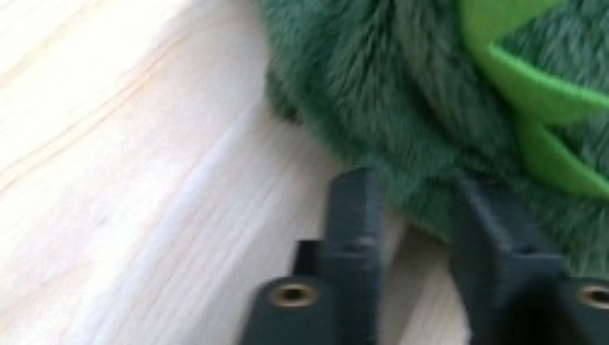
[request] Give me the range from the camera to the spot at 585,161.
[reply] 8.9 cm.
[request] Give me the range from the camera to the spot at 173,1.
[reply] 16.8 cm.
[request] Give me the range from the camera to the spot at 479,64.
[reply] 9.4 cm.
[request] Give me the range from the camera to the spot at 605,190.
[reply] 9.0 cm.
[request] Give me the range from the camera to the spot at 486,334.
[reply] 7.6 cm.
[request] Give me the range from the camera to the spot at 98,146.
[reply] 14.3 cm.
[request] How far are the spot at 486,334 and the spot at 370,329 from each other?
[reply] 1.8 cm.
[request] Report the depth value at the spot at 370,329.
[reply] 7.5 cm.
